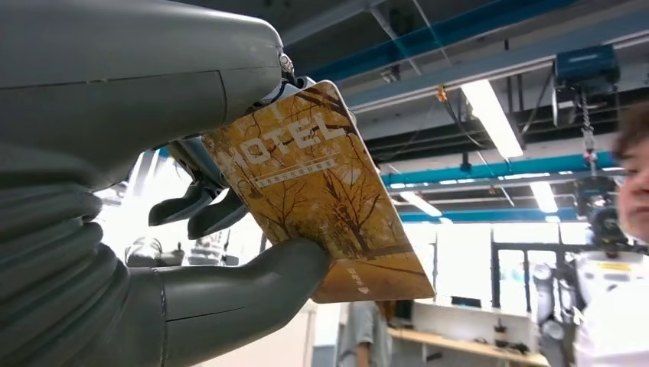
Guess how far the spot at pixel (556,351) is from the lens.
approximately 1.61 meters
